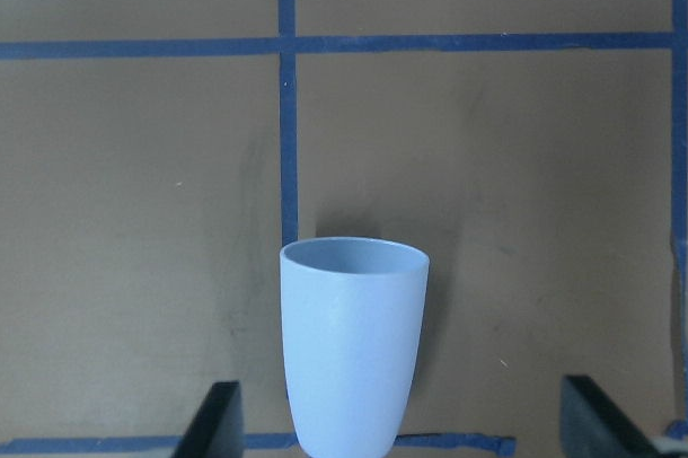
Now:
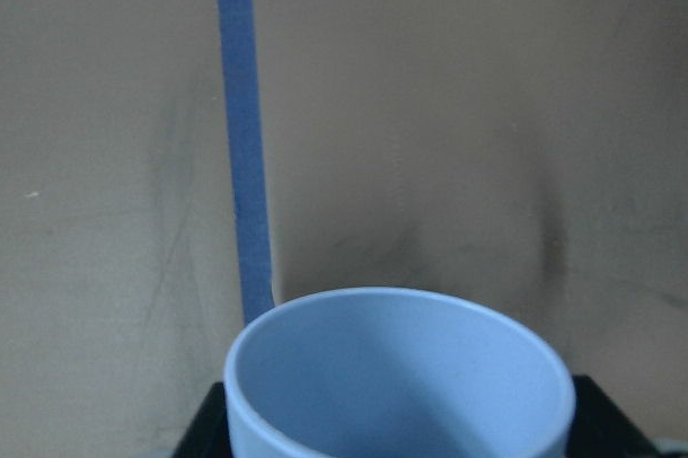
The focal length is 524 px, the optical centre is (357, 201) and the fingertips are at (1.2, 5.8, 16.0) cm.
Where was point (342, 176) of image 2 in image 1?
[336, 180]
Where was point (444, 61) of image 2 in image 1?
[388, 125]
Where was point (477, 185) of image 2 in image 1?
[403, 186]
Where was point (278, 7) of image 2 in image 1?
[308, 96]
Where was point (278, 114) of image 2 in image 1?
[305, 148]
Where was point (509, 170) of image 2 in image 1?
[419, 179]
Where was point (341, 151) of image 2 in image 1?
[336, 168]
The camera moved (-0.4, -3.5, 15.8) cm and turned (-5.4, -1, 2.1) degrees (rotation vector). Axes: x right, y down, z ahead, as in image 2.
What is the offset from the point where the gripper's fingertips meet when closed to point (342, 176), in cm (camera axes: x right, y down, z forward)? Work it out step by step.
Match in image 1: (336, 180)
Lens distortion: small
Corrected for the turn = (336, 180) rotated by (5.4, 1, -2.1) degrees = (343, 131)
Shift in y = 131 − 176 = -45 px
Pixels from centre = 131 − 201 = -70 px
Depth = (focal length × move down − pixels from centre × move ahead) / shift = (524 × (-3.5) − (-70) × 15.8) / (-45) = (-1834 − (-1106)) / (-45) = -728 / (-45) = 16.2 cm
Right of the camera = (x − centre x) × depth / focal length = (342 − 357) × 16.2 / 524 = -0.5 cm
Down from the camera = (y − centre y) × depth / focal length = (176 − 201) × 16.2 / 524 = -0.8 cm
From the fingertips = (right, down, depth) − fingertips = (-0.5, -0.8, 16.2) − (1.2, 5.8, 16.0) = (-1.7, -6.6, 0.2) cm
Between the fingers? no
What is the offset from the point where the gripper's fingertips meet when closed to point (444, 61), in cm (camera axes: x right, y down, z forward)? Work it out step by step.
Match in image 1: (388, 125)
Lens distortion: small
Corrected for the turn = (388, 125) rotated by (5.4, 1, -2.1) degrees = (394, 72)
Shift in x = 394 − 444 = -50 px
Pixels from centre = 394 − 357 = 37 px
Depth = (focal length × move right − pixels from centre × move ahead) / shift = (524 × (-0.4) − 37 × 15.8) / (-50) = (-209.6 − 584.6) / (-50) = -794.2 / (-50) = 15.9 cm
Right of the camera = (x − centre x) × depth / focal length = (444 − 357) × 15.9 / 524 = 2.6 cm
Down from the camera = (y − centre y) × depth / focal length = (61 − 201) × 15.9 / 524 = -4.2 cm
From the fingertips = (right, down, depth) − fingertips = (2.6, -4.2, 15.9) − (1.2, 5.8, 16.0) = (1.4, -10.0, -0.1) cm
Between the fingers? no
